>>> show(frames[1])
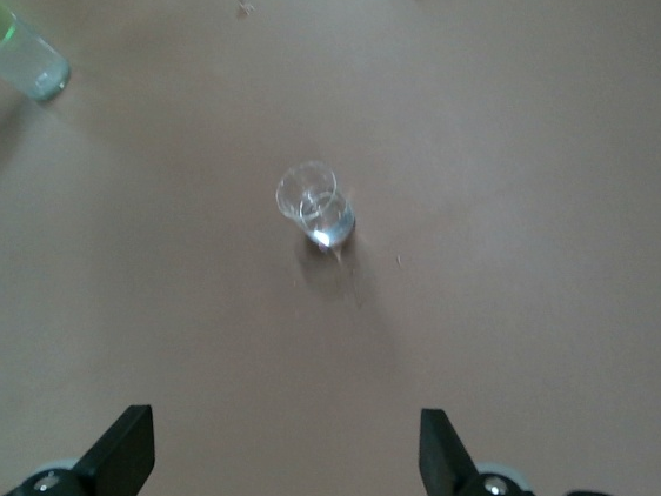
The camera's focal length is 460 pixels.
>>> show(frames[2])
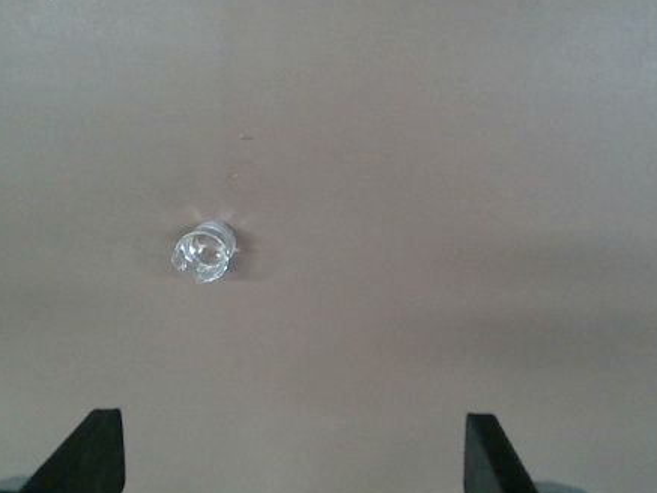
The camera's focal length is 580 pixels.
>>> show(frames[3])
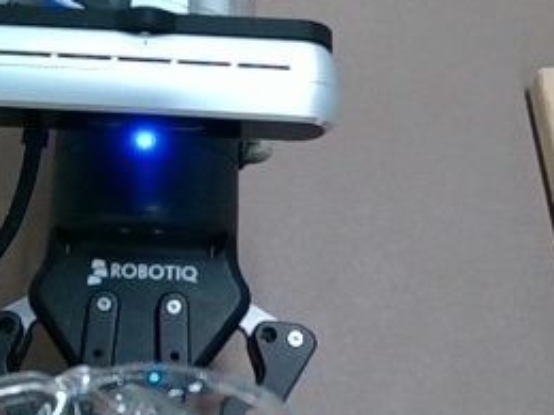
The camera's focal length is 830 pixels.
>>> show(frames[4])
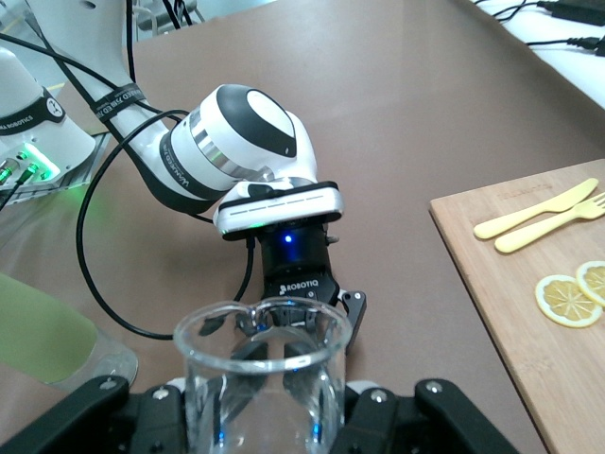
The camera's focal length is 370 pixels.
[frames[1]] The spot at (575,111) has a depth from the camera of three hundred sixty-three millimetres.
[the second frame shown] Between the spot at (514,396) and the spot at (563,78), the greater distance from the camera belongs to the spot at (514,396).
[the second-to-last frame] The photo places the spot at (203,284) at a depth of two hundred fifty-four millimetres.
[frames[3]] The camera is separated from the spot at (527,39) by four hundred sixty-nine millimetres.
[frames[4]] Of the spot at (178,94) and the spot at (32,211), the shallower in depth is the spot at (32,211).
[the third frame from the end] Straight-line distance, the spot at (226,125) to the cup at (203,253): one hundred thirty-one millimetres.
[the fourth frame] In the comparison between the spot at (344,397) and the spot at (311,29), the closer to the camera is the spot at (344,397).
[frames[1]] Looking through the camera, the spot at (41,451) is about four hundred two millimetres away.
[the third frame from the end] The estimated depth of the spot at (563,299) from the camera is five hundred ninety-six millimetres.
